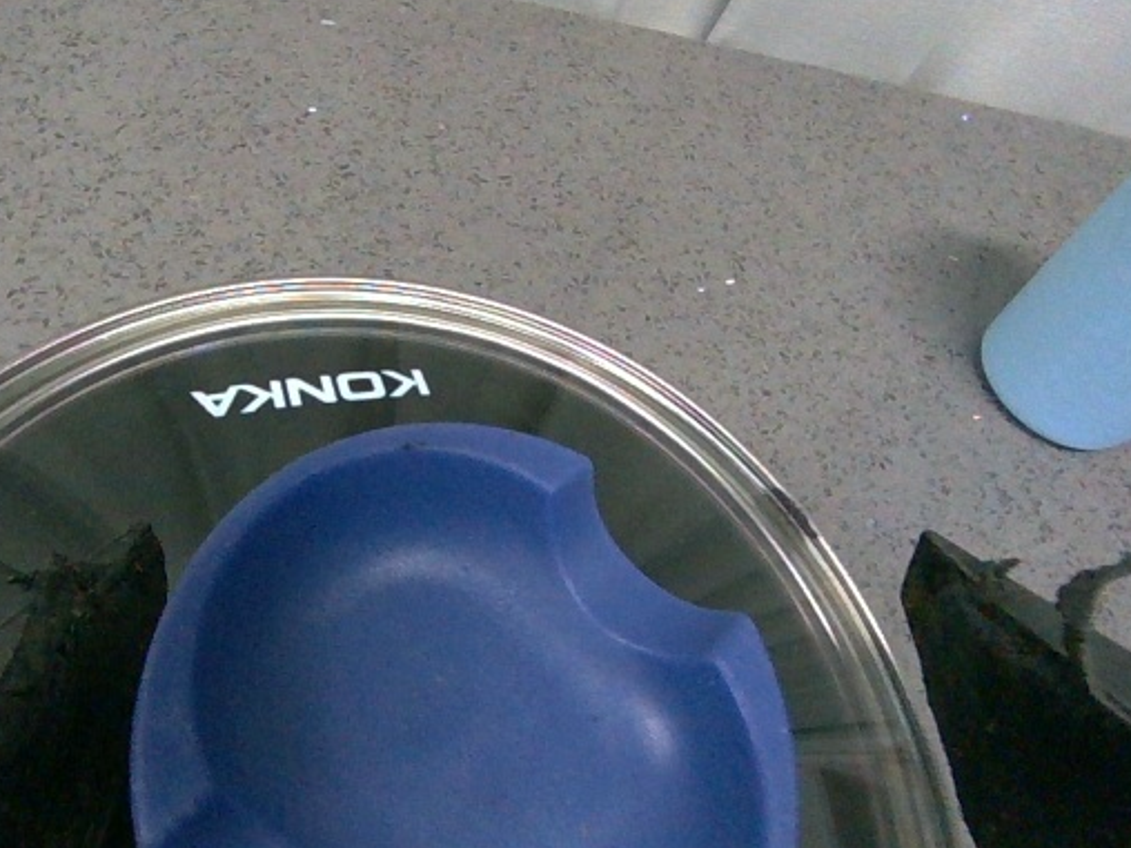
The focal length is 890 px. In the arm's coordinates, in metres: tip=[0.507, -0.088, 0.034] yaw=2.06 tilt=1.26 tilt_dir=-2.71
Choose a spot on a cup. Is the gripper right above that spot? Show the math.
Cup: at (1074, 346)
Spot straight below the gripper: (536, 560)
Offset right in the image ≈ 0.203 m
Offset up in the image ≈ 0.146 m
Image right, in the arm's axes = (cos(yaw), sin(yaw)) = (cos(2.06), sin(2.06)) = (-0.470, 0.883)
Image up, in the arm's axes = (-sin(yaw), cos(yaw)) = (-0.883, -0.470)
Move = offset right × image right + offset up × image up = 0.203 × (-0.470, 0.883) + 0.146 × (-0.883, -0.470) = (-0.224, 0.111) m
Goal = tip + move = (0.507, -0.088) + (-0.224, 0.111) = (0.283, 0.023) m
Length of the move = √((-0.224)² + 0.111²) = 0.250 m
Lined up (within 0.02 m)? 0.250 ≥ 0.02, so no
